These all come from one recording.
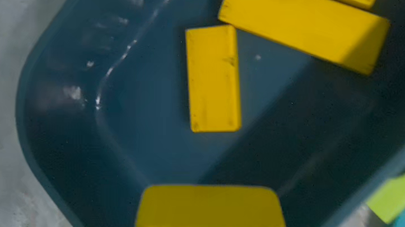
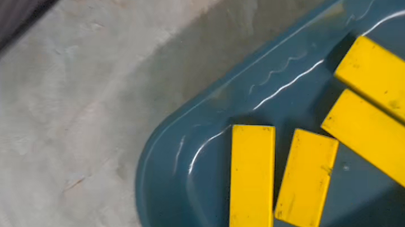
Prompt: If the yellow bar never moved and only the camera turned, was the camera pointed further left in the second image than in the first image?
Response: yes

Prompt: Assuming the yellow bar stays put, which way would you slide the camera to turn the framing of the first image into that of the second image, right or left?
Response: left

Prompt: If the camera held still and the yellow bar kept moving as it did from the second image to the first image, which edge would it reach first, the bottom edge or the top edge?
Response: the top edge

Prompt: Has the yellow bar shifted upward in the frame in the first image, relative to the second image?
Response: yes

